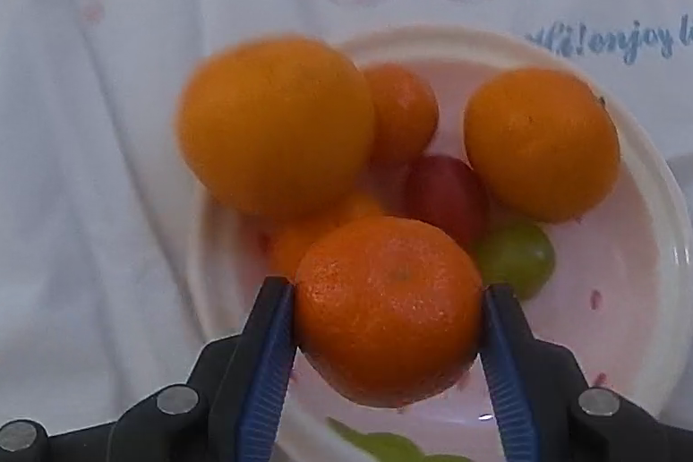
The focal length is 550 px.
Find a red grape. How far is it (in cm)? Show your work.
Position in the image: (448, 197)
Edge pixels: (407, 173), (489, 220)
Apparent size = sqrt((489 - 407)**2 + (220 - 173)**2) = 95 px
Actual size ~ 3.6 cm
Distance = focal length * actual size / apparent size = 550 * 3.6 / 95 = 20.8 cm
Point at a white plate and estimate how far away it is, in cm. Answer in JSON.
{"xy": [668, 299], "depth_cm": 20.0}
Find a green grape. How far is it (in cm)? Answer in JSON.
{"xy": [515, 255], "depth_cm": 19.8}
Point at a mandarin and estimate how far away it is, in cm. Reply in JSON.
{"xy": [387, 309], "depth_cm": 10.4}
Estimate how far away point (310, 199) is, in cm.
16.9
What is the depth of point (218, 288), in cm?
17.5
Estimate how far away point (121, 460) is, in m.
0.06
